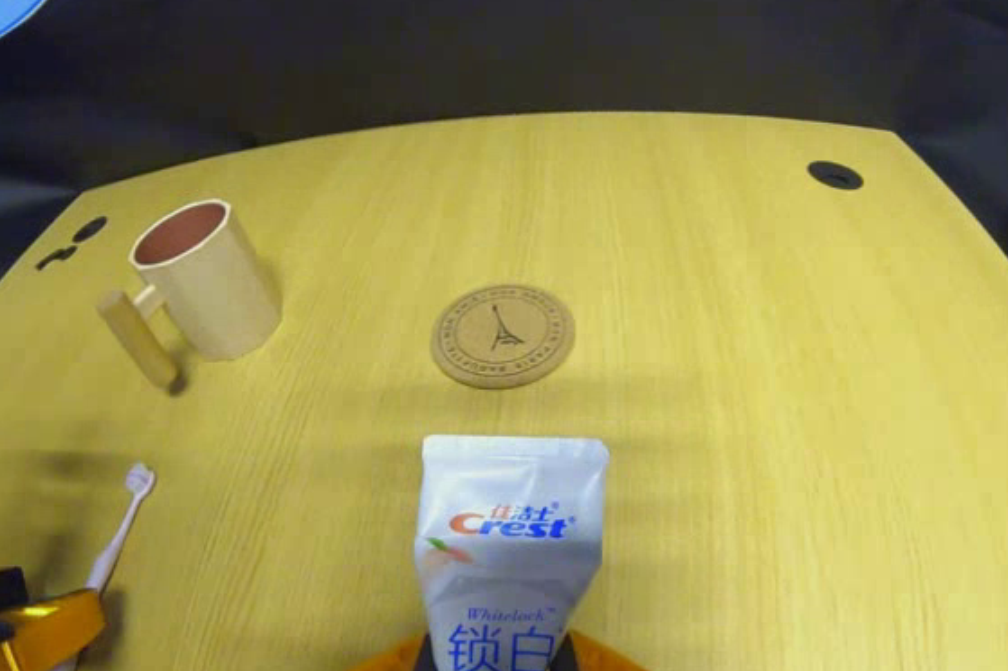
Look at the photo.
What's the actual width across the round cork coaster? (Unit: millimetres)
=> 92 millimetres
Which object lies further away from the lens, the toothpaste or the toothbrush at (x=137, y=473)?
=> the toothbrush
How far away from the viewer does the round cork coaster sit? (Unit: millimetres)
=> 379 millimetres
